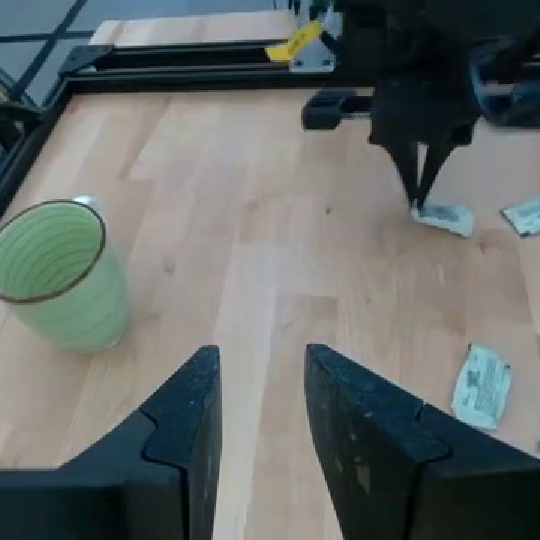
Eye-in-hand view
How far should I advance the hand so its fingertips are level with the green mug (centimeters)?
24.5cm.
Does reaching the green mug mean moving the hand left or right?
Left.
